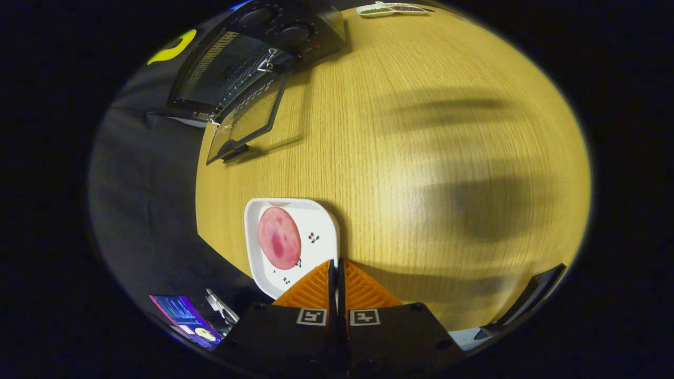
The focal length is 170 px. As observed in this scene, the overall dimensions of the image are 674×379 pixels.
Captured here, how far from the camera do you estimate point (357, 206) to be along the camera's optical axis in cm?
15.0

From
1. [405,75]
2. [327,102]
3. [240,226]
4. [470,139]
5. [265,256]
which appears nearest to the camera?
[470,139]

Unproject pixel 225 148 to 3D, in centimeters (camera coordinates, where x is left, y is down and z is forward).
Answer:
(17.4, -8.2, 20.8)

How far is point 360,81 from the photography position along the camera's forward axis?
143 millimetres

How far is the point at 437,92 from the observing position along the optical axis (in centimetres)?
10.5

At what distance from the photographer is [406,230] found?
12.8 centimetres

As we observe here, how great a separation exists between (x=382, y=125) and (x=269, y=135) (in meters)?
0.16

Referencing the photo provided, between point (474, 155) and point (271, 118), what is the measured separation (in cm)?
17.9

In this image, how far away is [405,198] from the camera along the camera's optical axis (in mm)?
128

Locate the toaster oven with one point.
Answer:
(247, 63)

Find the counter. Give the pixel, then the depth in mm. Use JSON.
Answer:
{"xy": [421, 131], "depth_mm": 119}

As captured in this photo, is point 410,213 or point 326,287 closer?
point 326,287

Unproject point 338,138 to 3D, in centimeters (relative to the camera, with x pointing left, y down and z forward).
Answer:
(0.3, -6.5, 16.0)

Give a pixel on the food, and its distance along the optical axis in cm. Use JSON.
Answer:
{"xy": [279, 238], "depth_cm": 18.9}

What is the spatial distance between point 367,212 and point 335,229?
1.26 inches

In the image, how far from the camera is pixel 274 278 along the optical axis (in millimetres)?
203

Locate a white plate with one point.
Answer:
(324, 221)

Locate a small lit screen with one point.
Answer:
(184, 316)

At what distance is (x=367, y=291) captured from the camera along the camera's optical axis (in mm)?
93

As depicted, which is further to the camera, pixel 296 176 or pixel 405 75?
pixel 296 176

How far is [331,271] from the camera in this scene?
12.0cm

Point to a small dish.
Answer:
(383, 9)

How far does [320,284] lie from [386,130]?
0.15 metres
